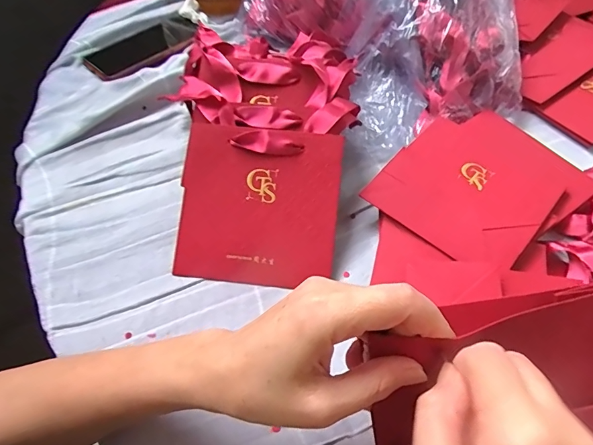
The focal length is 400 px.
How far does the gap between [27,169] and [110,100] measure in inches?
4.58

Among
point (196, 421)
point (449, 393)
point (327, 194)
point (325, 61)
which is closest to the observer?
point (449, 393)

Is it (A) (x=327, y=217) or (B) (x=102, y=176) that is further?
(B) (x=102, y=176)

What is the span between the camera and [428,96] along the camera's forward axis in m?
0.447

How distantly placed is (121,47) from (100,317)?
40.7 centimetres

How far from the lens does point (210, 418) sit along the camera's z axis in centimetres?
28.7

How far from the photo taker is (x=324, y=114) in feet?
1.195

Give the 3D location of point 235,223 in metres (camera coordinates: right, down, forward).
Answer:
(-0.055, 0.001, 0.360)

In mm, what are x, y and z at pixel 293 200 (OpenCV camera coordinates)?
(-3, -19, 357)

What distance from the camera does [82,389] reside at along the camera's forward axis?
0.764 ft

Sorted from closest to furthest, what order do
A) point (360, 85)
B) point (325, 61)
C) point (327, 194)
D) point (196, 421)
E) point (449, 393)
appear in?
point (449, 393) → point (196, 421) → point (327, 194) → point (325, 61) → point (360, 85)

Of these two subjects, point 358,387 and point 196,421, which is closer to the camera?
point 358,387

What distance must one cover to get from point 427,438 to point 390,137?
13.06 inches

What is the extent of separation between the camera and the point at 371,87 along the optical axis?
0.453m

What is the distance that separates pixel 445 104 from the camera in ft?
1.453

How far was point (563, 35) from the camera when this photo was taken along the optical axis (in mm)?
550

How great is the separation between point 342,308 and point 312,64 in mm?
292

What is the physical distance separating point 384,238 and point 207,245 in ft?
0.520

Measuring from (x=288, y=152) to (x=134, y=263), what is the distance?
0.171 meters

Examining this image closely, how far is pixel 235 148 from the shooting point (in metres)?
0.366

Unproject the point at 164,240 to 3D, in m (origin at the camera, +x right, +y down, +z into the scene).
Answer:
(-0.124, 0.017, 0.378)

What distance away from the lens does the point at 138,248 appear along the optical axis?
0.373 meters

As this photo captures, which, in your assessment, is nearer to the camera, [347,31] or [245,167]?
[245,167]
